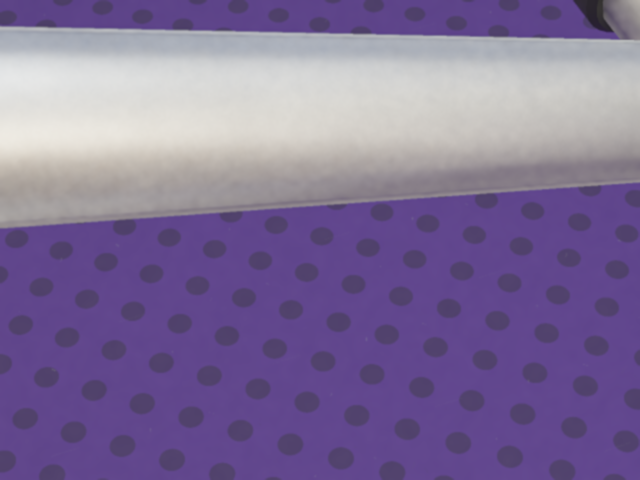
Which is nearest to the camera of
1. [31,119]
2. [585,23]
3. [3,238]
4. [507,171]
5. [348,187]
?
[31,119]

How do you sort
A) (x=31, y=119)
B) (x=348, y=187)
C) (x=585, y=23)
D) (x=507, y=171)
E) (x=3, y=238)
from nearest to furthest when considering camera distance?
(x=31, y=119), (x=348, y=187), (x=507, y=171), (x=3, y=238), (x=585, y=23)

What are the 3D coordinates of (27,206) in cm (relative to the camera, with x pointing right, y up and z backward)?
(-6.9, 0.8, -39.5)

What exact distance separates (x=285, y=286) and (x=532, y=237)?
0.27 m

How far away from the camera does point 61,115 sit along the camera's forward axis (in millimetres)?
390

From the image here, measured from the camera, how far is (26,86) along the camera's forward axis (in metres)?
0.39

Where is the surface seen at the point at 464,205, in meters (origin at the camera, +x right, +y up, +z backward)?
(0.157, 0.038, -1.834)

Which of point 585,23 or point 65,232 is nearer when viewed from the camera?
point 65,232

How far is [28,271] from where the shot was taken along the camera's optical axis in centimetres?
178.0

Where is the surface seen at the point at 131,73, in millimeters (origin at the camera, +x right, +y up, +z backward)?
(-46, 40, -407)

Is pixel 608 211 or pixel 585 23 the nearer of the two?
pixel 608 211

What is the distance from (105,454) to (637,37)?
1.09 meters

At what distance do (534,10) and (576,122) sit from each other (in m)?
1.54

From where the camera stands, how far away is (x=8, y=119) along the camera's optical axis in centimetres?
38.1

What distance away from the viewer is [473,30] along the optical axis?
2007 mm

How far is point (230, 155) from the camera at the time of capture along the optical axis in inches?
16.81

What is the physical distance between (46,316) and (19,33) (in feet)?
4.49

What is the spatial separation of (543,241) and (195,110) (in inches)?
55.57

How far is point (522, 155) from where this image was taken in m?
0.51

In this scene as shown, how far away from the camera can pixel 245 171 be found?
1.421 ft

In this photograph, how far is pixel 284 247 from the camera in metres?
1.80

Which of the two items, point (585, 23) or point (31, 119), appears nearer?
point (31, 119)

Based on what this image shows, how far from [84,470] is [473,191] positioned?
3.834ft
